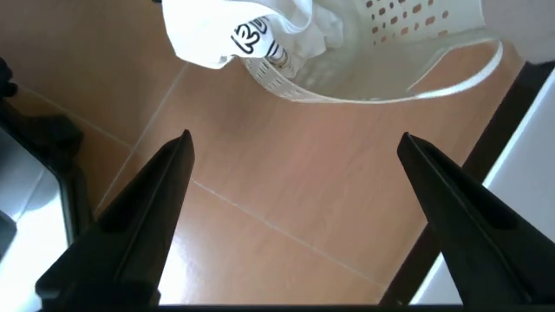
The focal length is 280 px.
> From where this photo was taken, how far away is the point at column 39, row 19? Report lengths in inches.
Somewhere near 24.0 inches.
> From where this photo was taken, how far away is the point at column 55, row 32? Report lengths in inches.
Somewhere near 24.3 inches.
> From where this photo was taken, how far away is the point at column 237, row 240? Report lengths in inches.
Somewhere near 28.9 inches.
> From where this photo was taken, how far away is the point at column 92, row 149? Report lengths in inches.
Somewhere near 25.6 inches.
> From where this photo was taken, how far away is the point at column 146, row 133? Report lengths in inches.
Somewhere near 26.4 inches.
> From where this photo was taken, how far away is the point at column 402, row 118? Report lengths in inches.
Somewhere near 31.1 inches.
